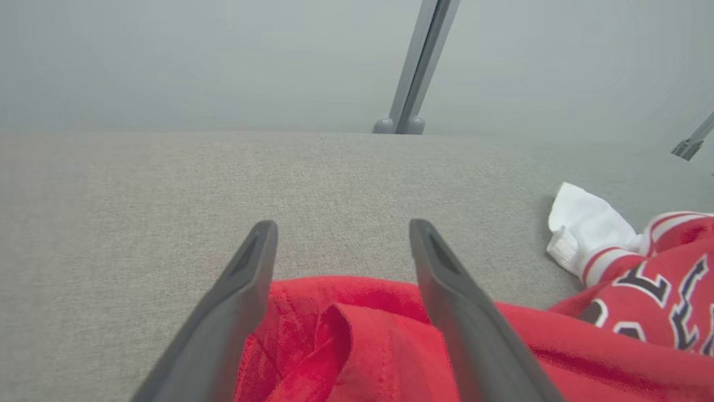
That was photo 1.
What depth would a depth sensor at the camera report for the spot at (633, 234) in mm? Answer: About 267 mm from the camera.
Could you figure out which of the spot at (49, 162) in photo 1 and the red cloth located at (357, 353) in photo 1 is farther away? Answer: Probably the spot at (49, 162) in photo 1.
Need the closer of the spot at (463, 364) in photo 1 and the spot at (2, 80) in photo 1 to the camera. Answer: The spot at (463, 364) in photo 1 sits closer.
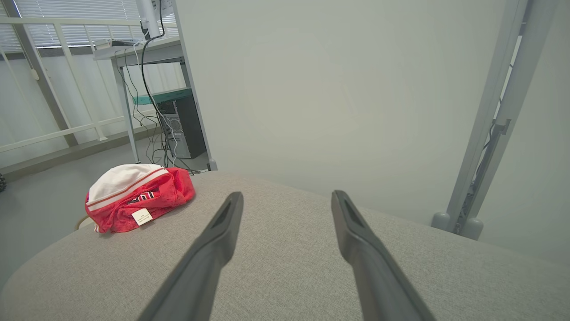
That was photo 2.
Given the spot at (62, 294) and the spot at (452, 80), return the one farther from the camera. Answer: The spot at (452, 80), it's more distant.
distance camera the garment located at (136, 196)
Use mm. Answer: It's about 441 mm away.
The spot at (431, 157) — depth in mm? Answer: Somewhere near 555 mm.
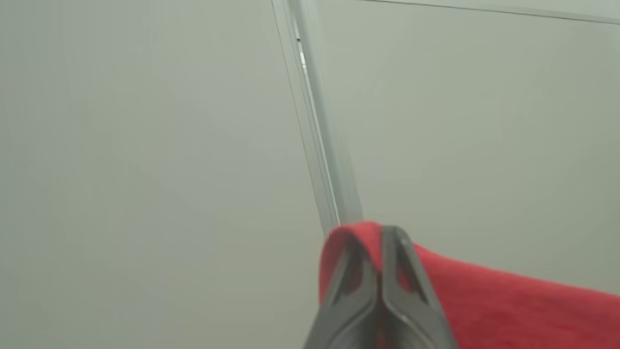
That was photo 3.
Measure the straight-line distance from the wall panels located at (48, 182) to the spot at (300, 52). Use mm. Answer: That's roughly 390 mm.
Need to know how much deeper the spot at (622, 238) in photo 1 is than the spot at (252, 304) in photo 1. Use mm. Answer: Approximately 174 mm.
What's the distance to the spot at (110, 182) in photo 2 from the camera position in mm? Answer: Close to 412 mm.
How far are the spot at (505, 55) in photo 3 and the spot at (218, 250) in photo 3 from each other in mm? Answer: They're about 704 mm apart.
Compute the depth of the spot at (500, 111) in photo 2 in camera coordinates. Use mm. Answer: The spot at (500, 111) in photo 2 sits about 450 mm away.
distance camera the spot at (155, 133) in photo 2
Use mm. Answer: Depth: 2482 mm.
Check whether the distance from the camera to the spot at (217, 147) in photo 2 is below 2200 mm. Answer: yep
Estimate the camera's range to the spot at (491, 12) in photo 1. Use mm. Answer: The spot at (491, 12) in photo 1 sits about 587 mm away.
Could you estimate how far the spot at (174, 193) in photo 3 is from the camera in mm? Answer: 592 mm from the camera.
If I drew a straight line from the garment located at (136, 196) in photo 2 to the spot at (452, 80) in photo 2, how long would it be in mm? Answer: Approximately 714 mm.
